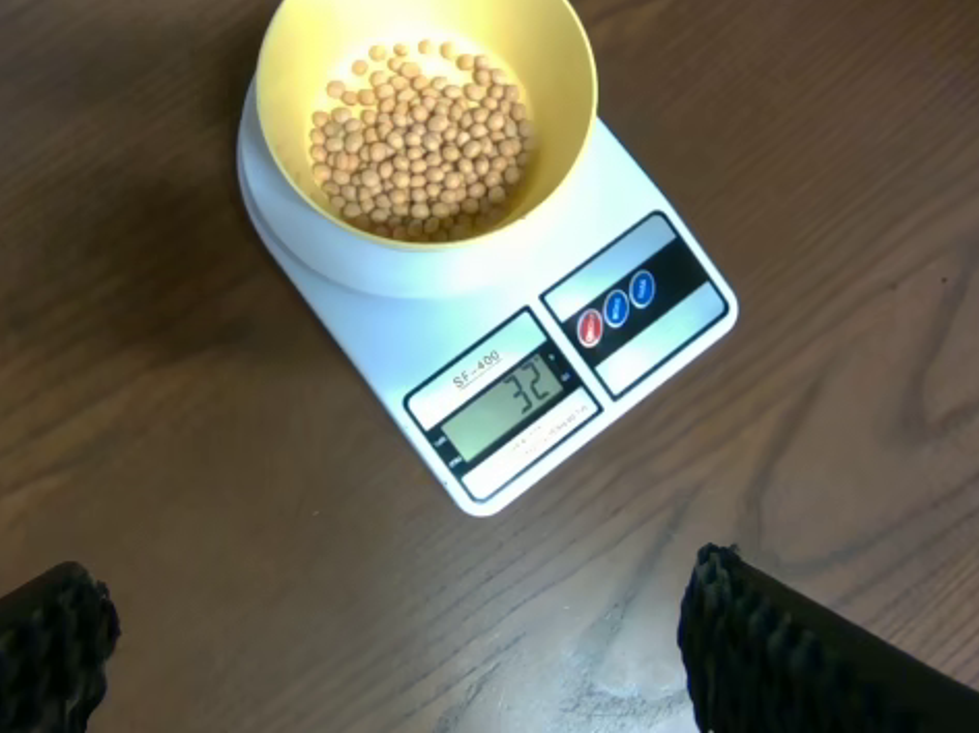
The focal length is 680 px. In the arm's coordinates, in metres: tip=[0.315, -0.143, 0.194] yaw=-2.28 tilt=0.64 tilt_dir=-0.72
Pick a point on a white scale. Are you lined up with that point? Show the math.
White scale: at (506, 367)
Spot straight below the gripper: (391, 522)
Error right in the image ~ 0.048 m
Error up in the image ~ 0.066 m
Image right, in the arm's axes = (cos(yaw), sin(yaw)) = (cos(-2.28), sin(-2.28)) = (-0.651, -0.759)
Image up, in the arm's axes = (-sin(yaw), cos(yaw)) = (0.759, -0.651)
Move = error right * image right + error up * image up = 0.048 * (-0.651, -0.759) + 0.066 * (0.759, -0.651) = (0.019, -0.079) m
Target = tip + move = (0.315, -0.143) + (0.019, -0.079) = (0.334, -0.222) m
Distance to move = sqrt(0.019**2 + (-0.079)**2) = 0.081 m
Lined up (within 0.02 m)? 0.081 >= 0.02, so no
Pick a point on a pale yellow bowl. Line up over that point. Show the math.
Pale yellow bowl: at (514, 25)
Spot straight below the gripper: (391, 522)
Error right in the image ~ 0.046 m
Error up in the image ~ 0.191 m
Image right, in the arm's axes = (cos(yaw), sin(yaw)) = (cos(-2.28), sin(-2.28)) = (-0.651, -0.759)
Image up, in the arm's axes = (-sin(yaw), cos(yaw)) = (0.759, -0.651)
Move = error right * image right + error up * image up = 0.046 * (-0.651, -0.759) + 0.191 * (0.759, -0.651) = (0.115, -0.159) m
Target = tip + move = (0.315, -0.143) + (0.115, -0.159) = (0.430, -0.302) m
Distance to move = sqrt(0.115**2 + (-0.159)**2) = 0.196 m
Lined up to begin with (within 0.02 m)? 0.196 >= 0.02, so no
